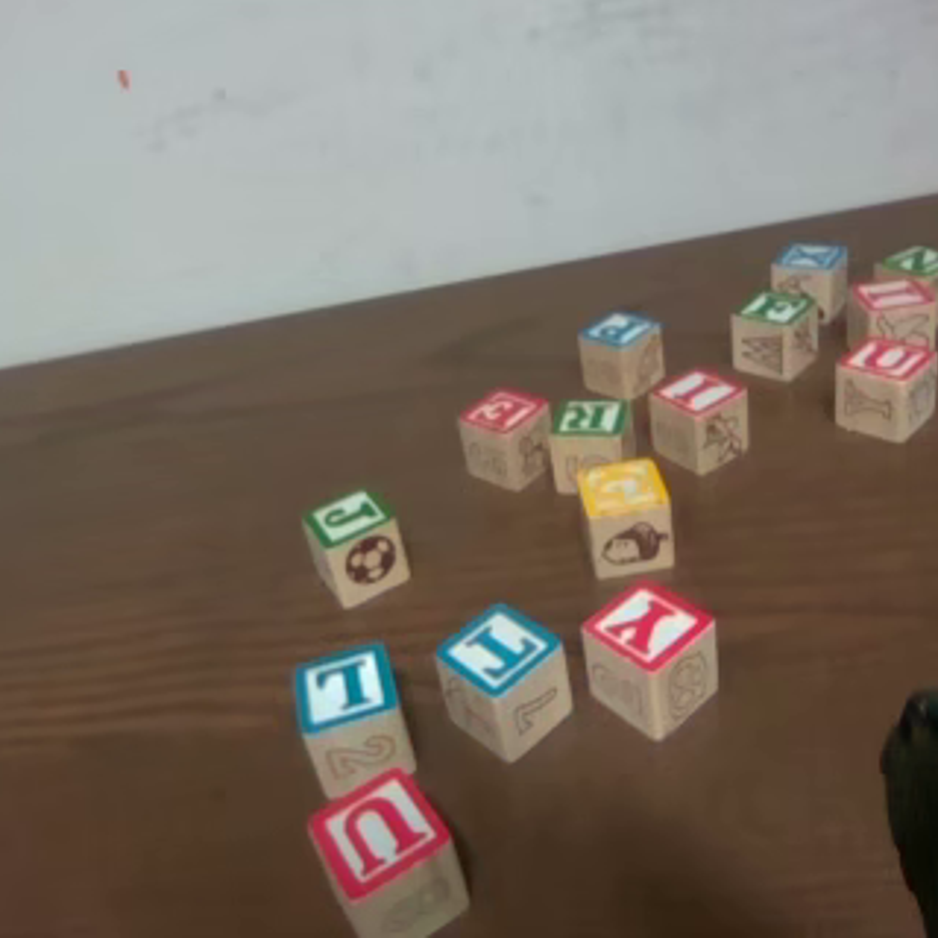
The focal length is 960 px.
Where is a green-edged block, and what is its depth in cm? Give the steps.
Position in the image: (359, 511)
Edges: (315, 534), (380, 501)
Apparent span = sqrt((380 - 315)**2 + (534 - 501)**2) = 73 px
True span ~ 2.8 cm
Depth = focal length * true span / apparent span = 960 * 2.8 / 73 = 36.8 cm
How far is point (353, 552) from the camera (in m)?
0.362
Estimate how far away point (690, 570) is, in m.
0.353
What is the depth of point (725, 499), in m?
0.382
